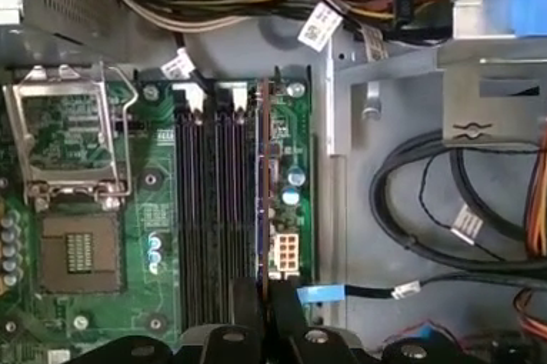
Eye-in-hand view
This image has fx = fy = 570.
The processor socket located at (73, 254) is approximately 3.9cm in width.
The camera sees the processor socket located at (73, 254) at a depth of 28.6cm.
